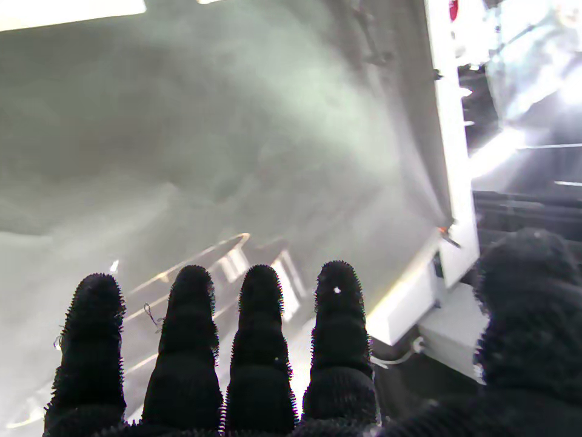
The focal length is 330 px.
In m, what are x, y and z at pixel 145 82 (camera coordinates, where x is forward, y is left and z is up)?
(0.561, 0.258, 0.241)

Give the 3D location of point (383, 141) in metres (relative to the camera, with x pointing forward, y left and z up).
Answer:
(1.078, -0.280, 0.237)

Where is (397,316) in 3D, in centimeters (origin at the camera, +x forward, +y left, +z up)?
(226.6, -68.1, -64.0)

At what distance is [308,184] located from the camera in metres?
0.850

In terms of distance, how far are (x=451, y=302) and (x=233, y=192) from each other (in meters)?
2.305

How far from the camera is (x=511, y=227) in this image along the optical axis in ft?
10.353

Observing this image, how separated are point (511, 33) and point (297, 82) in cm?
186.7

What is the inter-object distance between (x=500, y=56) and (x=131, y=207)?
2230 mm

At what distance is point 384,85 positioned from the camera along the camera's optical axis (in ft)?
3.510

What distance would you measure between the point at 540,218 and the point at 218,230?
11.043 ft

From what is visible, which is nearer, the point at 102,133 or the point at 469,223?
the point at 102,133

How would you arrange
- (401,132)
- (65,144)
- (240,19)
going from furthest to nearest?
(401,132) → (240,19) → (65,144)

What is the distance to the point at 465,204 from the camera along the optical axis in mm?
2484

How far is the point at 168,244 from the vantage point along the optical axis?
1.897 feet

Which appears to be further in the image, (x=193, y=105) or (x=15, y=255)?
(x=193, y=105)

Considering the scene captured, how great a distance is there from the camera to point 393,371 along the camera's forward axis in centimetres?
226.5

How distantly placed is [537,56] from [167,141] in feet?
8.678

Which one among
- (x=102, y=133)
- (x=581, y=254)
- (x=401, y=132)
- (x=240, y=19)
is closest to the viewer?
(x=102, y=133)

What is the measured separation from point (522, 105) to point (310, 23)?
6.743 feet

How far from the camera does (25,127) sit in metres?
0.428

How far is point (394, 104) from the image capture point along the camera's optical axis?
1111mm

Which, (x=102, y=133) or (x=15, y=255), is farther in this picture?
(x=102, y=133)

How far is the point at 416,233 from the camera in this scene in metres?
1.249
